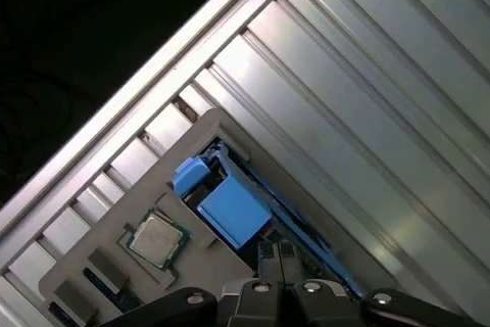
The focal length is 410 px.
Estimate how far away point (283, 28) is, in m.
0.336
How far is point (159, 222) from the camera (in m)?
0.311
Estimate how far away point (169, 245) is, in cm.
31.3
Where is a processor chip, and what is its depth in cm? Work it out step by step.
Position in the image: (157, 239)
Edge pixels: (138, 227), (177, 253)
Apparent size = √((177 − 138)² + (253 − 227)²) = 47 px
True size ≈ 3.7 cm
Depth = focal length × true size ÷ apparent size = 410 × 3.7 ÷ 47 = 32.3 cm
